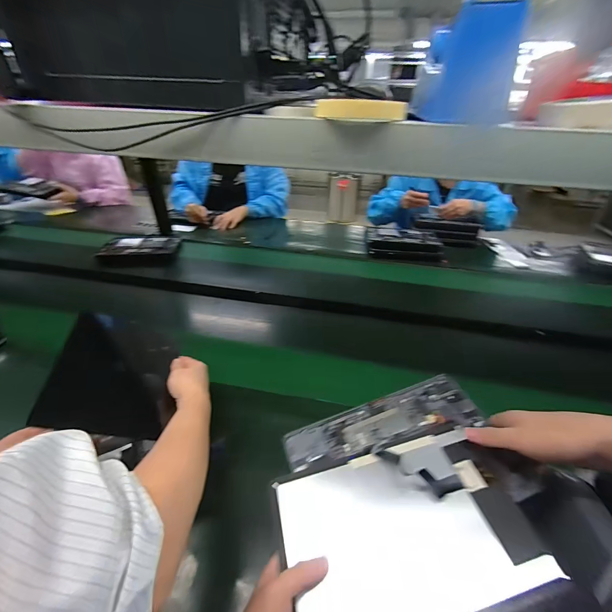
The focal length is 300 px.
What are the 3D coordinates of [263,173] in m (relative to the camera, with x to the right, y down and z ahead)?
(-0.204, -0.638, 1.447)

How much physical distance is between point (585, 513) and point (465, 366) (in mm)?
543

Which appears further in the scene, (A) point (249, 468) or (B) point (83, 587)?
(A) point (249, 468)

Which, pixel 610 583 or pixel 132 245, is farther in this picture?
pixel 132 245

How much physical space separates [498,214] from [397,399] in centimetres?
110.0

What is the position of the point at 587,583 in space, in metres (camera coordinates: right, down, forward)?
(0.282, 0.278, 0.301)

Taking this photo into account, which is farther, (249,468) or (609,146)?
(249,468)

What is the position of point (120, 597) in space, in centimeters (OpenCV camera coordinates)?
(-10.0, 15.6, 16.1)

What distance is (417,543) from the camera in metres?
0.333

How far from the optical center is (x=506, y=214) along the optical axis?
1204 mm

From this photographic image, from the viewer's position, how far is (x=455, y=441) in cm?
36.4

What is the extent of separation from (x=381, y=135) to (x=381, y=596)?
486mm

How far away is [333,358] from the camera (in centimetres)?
68.3

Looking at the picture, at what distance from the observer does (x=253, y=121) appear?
0.325 m

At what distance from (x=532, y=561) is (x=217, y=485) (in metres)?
0.465

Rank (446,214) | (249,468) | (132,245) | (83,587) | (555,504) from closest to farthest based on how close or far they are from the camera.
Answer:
(83,587) → (555,504) → (249,468) → (132,245) → (446,214)

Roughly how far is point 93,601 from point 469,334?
87.2 cm

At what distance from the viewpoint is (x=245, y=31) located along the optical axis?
1.013 feet

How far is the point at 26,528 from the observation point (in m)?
0.141

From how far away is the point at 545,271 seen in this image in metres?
1.085

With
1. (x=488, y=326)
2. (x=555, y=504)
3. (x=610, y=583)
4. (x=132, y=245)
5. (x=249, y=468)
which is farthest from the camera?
(x=132, y=245)

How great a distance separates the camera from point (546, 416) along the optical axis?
0.321 m

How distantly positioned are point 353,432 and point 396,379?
0.878ft
